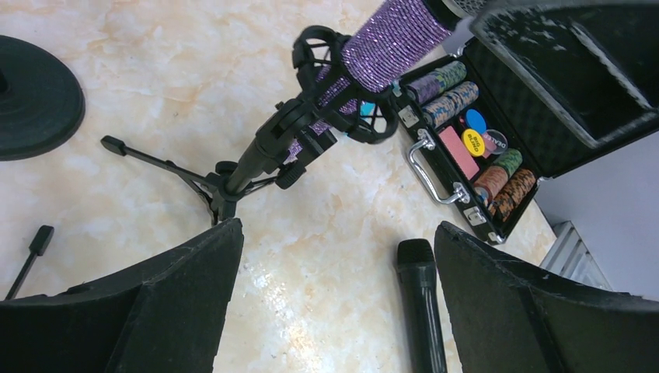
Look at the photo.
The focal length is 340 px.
<question>Ranking pixel column 137, row 56 and pixel column 564, row 353 by distance from the camera, which comes out farther?</question>
<answer>pixel column 137, row 56</answer>
<question>How far apart are pixel column 615, row 206 and pixel column 564, row 353 in real space, point to point, in mm?</question>
<answer>757mm</answer>
<question>camera to pixel column 595, row 76 distance pls
In mm, please.</question>
<answer>135mm</answer>
<question>Tell me how far into the scene pixel column 294, row 284 sits, measured from the camera. In mm, please.</question>
<answer>353mm</answer>
<question>From the camera, how far is pixel column 615, row 206, in mm?</question>
<answer>636mm</answer>
<question>how far away is pixel column 287, row 213 from the camera in this shot
In mm, please.</question>
<answer>377mm</answer>
<question>Can you estimate how far pixel column 137, row 56 is from pixel column 287, row 213, in mm?</question>
<answer>228mm</answer>
<question>Give me the range from the camera to pixel column 154, row 356. In mm, please.</question>
<answer>80mm</answer>
